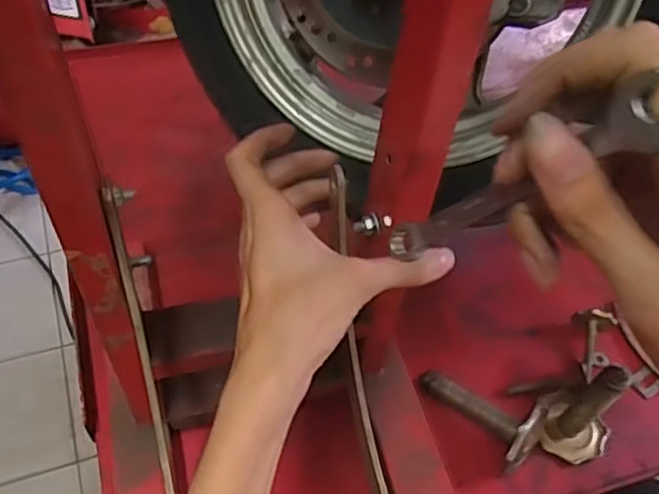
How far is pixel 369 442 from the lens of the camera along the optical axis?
382mm

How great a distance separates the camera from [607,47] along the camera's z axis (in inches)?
7.25

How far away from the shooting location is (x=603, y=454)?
483mm

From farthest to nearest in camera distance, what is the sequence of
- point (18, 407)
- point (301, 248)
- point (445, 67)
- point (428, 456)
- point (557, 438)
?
point (18, 407) → point (557, 438) → point (428, 456) → point (301, 248) → point (445, 67)

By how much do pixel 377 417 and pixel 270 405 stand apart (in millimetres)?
194

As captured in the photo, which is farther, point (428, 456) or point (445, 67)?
point (428, 456)

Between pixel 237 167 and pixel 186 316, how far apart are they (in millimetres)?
106

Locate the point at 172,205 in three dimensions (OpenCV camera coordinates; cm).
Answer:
(-14.4, -3.8, 58.5)

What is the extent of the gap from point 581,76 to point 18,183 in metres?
1.159

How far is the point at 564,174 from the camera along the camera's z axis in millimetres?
191

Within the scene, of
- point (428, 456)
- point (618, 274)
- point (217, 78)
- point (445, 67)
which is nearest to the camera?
point (618, 274)

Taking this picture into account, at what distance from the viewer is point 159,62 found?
26.65 inches

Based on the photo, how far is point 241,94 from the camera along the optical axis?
1.881 ft

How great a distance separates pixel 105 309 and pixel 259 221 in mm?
90

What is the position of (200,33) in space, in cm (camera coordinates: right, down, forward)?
(-11.2, -18.3, 55.8)

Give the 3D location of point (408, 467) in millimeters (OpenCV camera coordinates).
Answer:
(54, 152, 438)

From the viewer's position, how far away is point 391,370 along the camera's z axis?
477mm

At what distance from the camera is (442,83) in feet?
0.864

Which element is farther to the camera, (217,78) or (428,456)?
(217,78)

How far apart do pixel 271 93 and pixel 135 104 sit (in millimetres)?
164

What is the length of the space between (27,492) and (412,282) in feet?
2.557

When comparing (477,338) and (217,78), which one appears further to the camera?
(217,78)

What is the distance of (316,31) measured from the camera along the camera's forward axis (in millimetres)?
498
